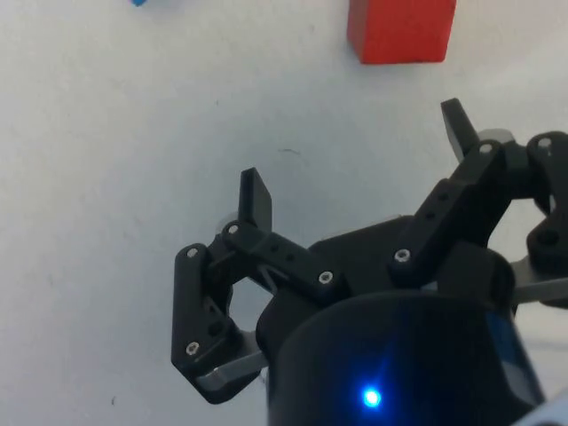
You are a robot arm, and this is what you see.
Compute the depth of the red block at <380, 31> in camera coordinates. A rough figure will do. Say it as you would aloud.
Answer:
Thirty centimetres
